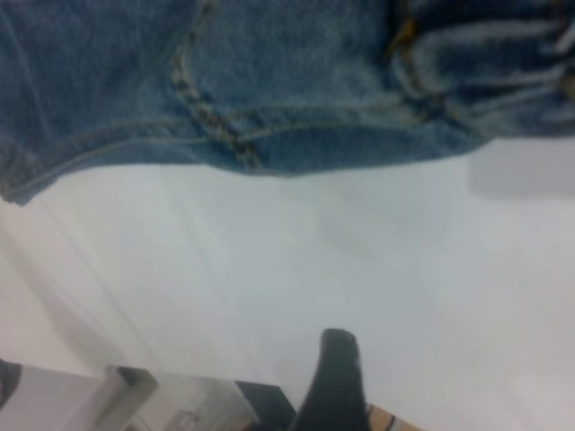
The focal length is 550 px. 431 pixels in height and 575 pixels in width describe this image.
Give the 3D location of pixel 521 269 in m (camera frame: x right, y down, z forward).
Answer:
(0.078, 0.016, 0.180)

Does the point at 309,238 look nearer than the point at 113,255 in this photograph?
Yes

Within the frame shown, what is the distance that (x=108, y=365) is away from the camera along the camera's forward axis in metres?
0.492

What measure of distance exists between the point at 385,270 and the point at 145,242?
5.93 inches

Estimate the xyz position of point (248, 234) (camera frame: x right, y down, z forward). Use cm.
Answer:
(-1.6, 0.6, 24.8)

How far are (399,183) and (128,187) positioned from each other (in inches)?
6.04

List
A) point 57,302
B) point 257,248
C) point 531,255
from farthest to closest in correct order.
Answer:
1. point 57,302
2. point 257,248
3. point 531,255

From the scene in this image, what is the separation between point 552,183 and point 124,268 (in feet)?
0.857

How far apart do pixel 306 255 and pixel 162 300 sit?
14.5 centimetres

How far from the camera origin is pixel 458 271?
19.5 centimetres

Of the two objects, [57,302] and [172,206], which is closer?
[172,206]

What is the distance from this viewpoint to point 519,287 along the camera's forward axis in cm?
18.4

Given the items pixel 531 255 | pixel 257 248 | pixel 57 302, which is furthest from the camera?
pixel 57 302

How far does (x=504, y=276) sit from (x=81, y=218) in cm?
24.9

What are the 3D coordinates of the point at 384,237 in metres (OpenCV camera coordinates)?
(0.038, 0.006, 0.204)

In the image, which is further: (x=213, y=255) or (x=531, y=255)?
(x=213, y=255)

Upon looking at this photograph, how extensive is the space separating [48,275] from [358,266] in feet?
0.989

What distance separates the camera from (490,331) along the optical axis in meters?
0.205

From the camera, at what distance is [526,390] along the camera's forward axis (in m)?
0.213

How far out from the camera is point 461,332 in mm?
214

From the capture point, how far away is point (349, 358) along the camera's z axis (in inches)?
4.31

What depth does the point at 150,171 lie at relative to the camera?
26.2 centimetres

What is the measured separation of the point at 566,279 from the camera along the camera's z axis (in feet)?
0.566
